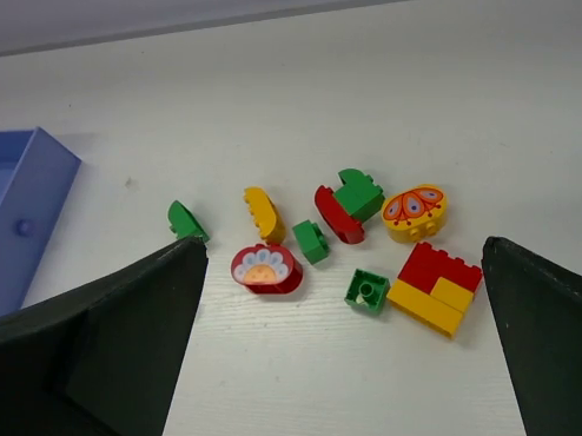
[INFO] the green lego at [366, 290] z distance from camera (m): 0.42
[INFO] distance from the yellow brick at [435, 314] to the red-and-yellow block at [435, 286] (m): 0.02
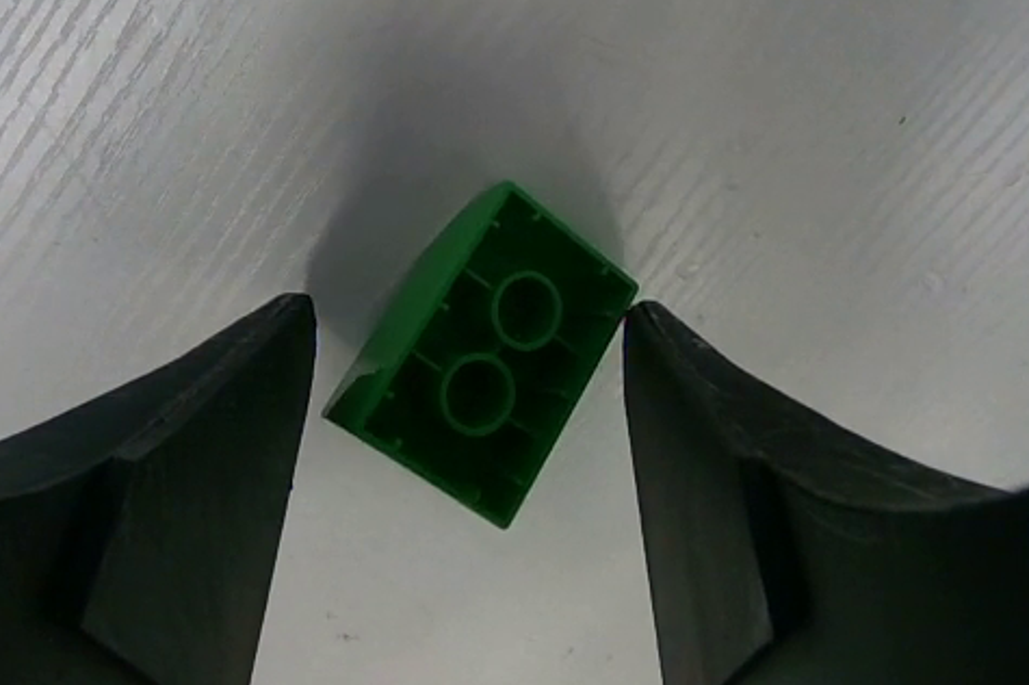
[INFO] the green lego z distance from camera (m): 0.14
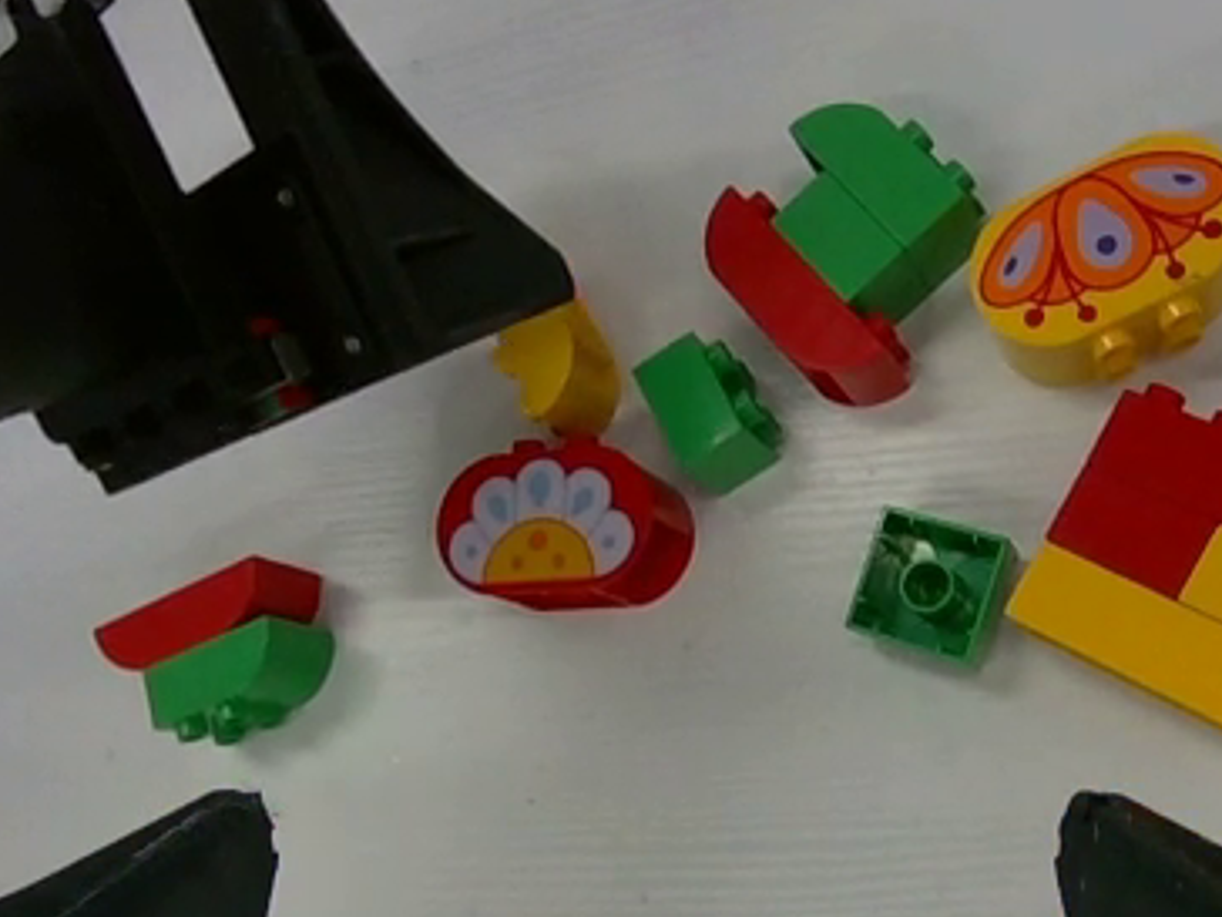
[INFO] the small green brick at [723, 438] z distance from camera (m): 0.33
